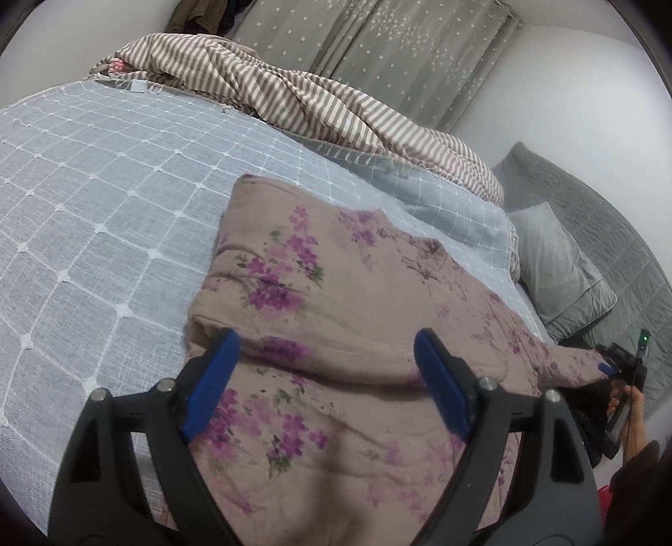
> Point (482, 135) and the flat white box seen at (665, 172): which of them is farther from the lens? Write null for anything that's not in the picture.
null
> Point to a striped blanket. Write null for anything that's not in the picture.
(273, 91)
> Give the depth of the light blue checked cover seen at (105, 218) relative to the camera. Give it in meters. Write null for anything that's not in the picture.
0.191
